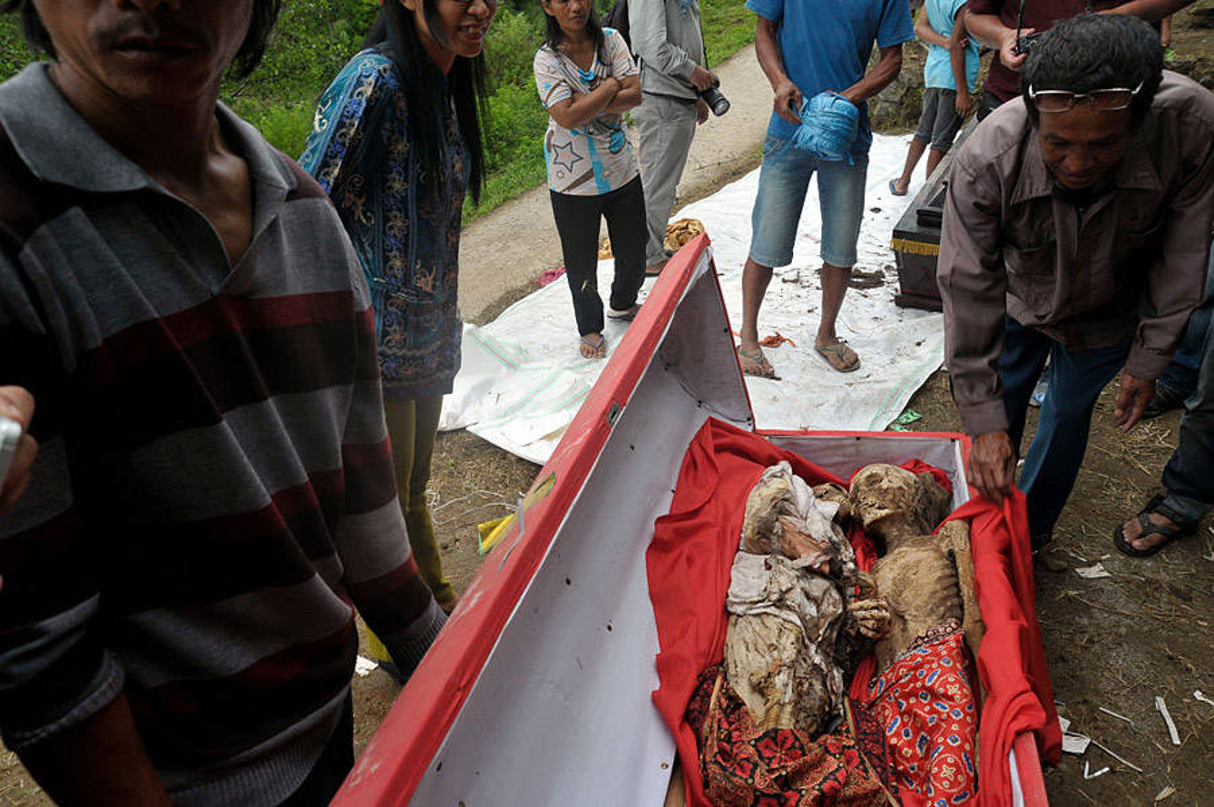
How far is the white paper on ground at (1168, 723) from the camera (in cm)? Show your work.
Edge pixels: (1157, 696), (1178, 746)
Physical span ≈ 18.7 cm
Apparent span = √((1178 - 1157)² + (746 - 696)²) = 54 px
Focal length ≈ 780 px
Distance = focal length · physical span / apparent span = 780 · 18.7 / 54 = 270.1 cm
